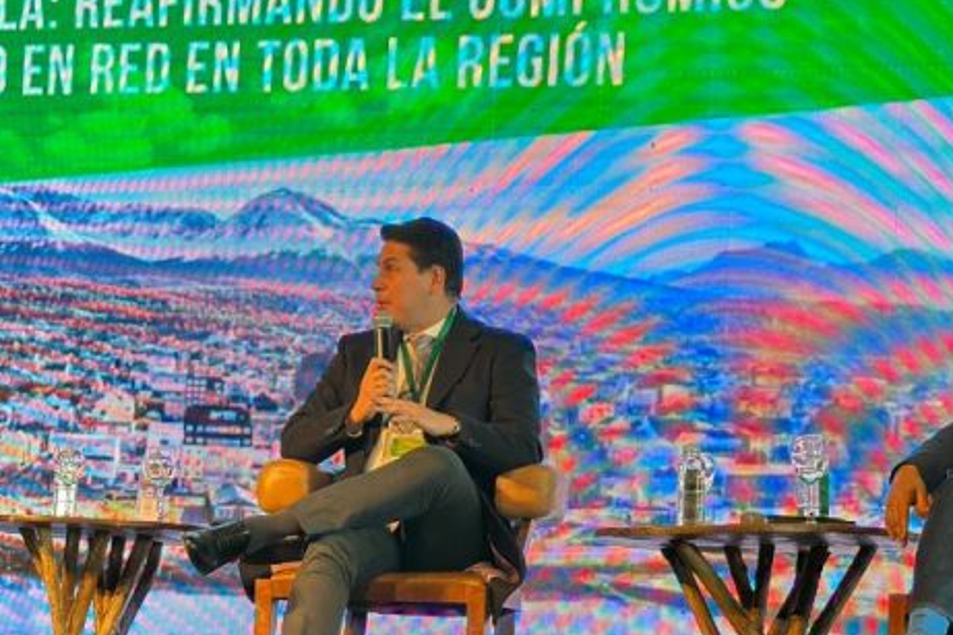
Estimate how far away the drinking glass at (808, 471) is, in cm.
426.2
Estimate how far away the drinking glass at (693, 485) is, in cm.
443.0
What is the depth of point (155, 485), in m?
4.727
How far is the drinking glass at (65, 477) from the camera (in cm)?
490.2
